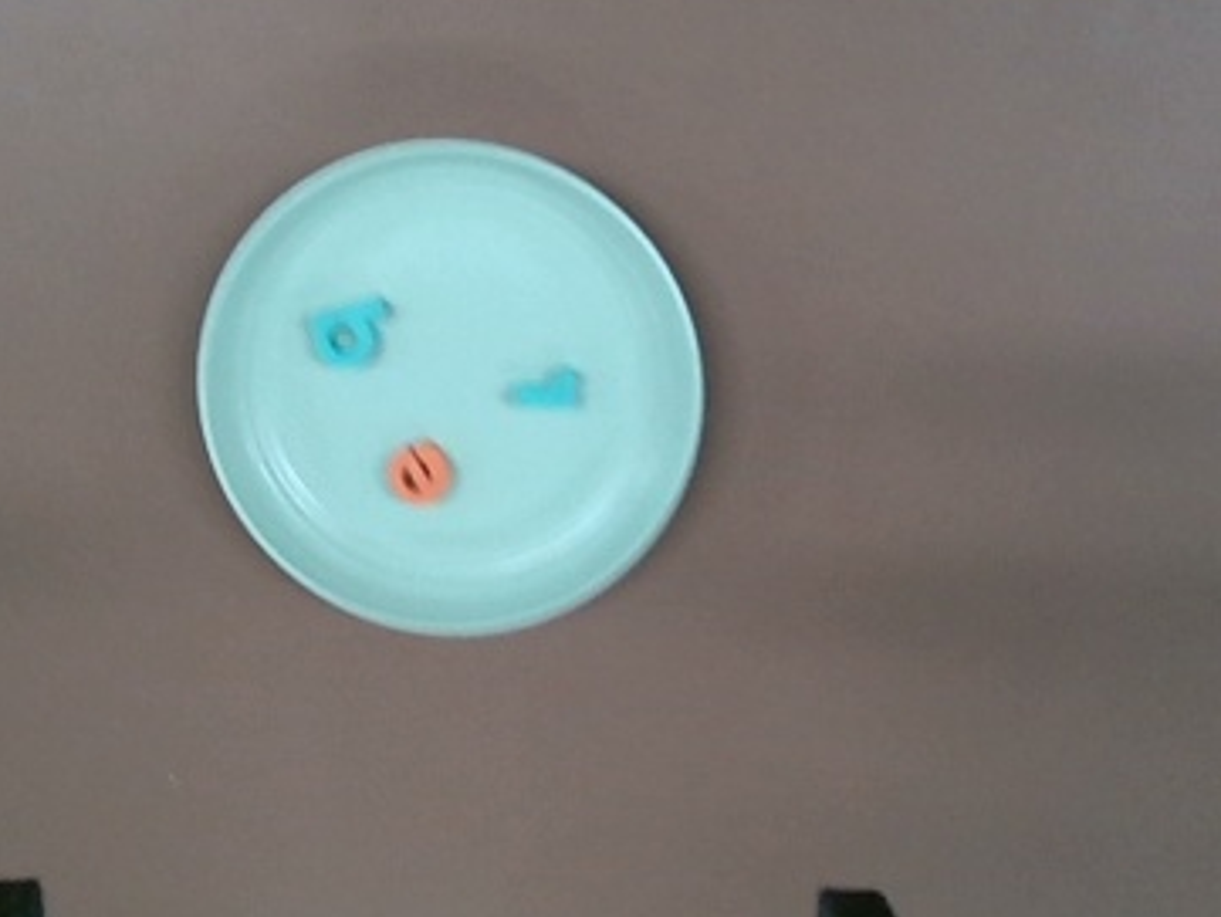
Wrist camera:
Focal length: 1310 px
Edge to edge, the blue plate at pixel <448, 353> spans 20 centimetres.
